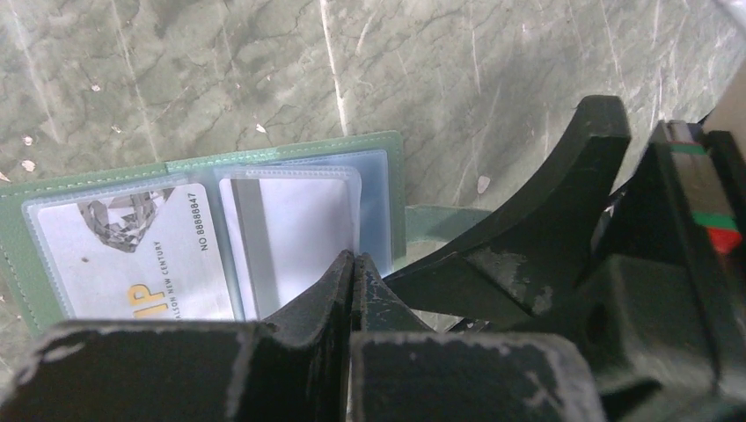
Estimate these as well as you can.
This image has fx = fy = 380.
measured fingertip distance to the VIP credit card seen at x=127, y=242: 9.0 centimeters
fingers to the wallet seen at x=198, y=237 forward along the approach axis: 1.0 centimeters
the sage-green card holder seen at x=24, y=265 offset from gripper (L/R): left 12.4 centimeters
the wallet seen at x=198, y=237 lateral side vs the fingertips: left
